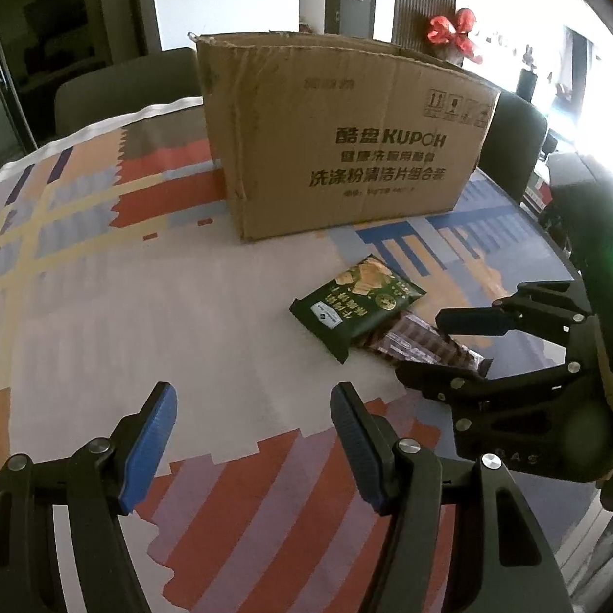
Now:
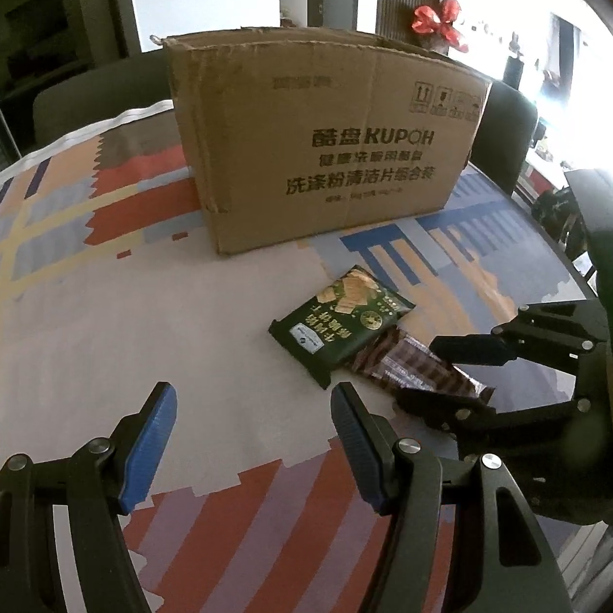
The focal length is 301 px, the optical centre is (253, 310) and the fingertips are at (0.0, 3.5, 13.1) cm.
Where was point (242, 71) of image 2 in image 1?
[278, 71]
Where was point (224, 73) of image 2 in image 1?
[262, 71]
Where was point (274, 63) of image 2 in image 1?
[306, 66]
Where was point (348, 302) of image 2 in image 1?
[363, 285]
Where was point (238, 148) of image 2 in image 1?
[269, 140]
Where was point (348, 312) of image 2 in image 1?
[364, 293]
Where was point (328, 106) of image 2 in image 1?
[351, 107]
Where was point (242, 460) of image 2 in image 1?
[261, 429]
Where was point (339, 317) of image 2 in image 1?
[356, 298]
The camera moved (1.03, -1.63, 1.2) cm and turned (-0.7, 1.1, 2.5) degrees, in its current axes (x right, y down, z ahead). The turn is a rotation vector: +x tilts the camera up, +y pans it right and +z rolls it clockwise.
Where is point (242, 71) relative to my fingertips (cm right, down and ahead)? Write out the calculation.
Same point in image 1: (278, 71)
Lens distortion: too large to triangulate
Depth ≈ 11.2 cm
Right of the camera ≈ -0.5 cm
Down from the camera ≈ -11.6 cm
Offset = (right, down, depth) - fingertips = (-0.5, -11.6, 11.2) - (0.0, 3.5, 13.1) = (-0.5, -15.1, -1.9) cm
Between the fingers? no
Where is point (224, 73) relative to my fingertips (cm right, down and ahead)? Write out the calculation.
Same point in image 1: (262, 71)
Lens distortion: too large to triangulate
Depth ≈ 11.1 cm
Right of the camera ≈ -1.4 cm
Down from the camera ≈ -11.4 cm
Offset = (right, down, depth) - fingertips = (-1.4, -11.4, 11.1) - (0.0, 3.5, 13.1) = (-1.4, -14.9, -2.0) cm
Between the fingers? no
